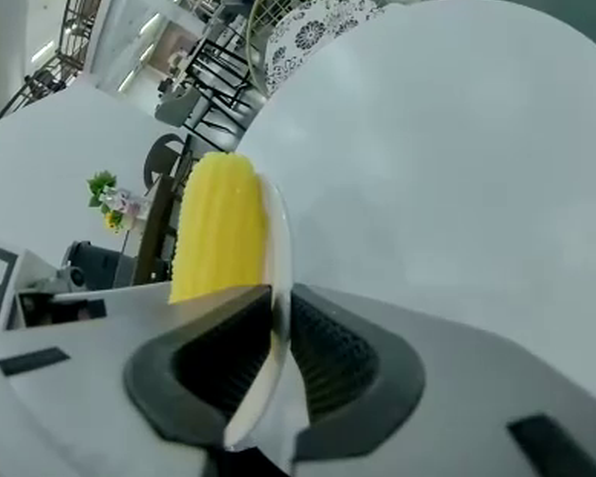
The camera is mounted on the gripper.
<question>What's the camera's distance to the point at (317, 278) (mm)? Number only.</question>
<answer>219</answer>
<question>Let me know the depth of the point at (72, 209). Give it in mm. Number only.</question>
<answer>1788</answer>
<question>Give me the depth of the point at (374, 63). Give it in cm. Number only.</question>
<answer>20.1</answer>
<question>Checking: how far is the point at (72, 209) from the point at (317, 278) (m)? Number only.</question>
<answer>2.812</answer>
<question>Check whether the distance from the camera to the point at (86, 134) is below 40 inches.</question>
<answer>No</answer>
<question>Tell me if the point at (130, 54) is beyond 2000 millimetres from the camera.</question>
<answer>Yes</answer>
